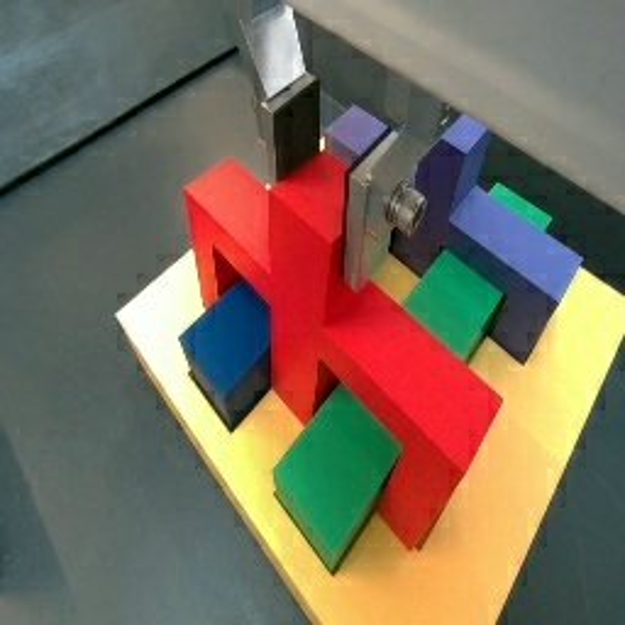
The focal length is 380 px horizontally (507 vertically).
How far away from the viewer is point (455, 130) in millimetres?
192

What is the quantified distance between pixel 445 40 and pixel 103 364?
0.944 ft

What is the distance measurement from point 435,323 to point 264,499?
4.28 inches

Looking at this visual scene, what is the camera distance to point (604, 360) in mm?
215

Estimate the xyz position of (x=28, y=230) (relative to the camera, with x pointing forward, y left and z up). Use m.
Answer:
(0.346, 0.255, 0.056)

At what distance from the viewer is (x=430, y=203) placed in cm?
21.3

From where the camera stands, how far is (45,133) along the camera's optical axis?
1.248 feet

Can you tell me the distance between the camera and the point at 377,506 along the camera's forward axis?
0.582ft

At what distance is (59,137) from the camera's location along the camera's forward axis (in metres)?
0.386

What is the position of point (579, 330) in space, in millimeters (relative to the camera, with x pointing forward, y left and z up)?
(225, -163, -8)

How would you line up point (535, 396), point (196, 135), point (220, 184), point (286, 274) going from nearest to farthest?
point (286, 274)
point (220, 184)
point (535, 396)
point (196, 135)

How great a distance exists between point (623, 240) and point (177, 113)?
42.8 cm

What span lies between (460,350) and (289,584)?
0.413ft

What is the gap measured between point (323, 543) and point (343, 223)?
0.314ft

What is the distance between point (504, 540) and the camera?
0.174m

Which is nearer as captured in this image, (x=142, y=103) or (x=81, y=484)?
(x=81, y=484)

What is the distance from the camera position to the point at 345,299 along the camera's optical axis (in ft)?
0.481

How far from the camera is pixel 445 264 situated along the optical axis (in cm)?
21.5

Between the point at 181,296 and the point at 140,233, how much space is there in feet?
0.431

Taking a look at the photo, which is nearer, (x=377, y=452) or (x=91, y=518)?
(x=377, y=452)

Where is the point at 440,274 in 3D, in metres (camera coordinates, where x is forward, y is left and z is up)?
(0.211, -0.075, 0.016)

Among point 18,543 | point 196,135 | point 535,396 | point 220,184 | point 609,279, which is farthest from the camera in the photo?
point 196,135

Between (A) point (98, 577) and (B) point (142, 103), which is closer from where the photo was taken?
(A) point (98, 577)
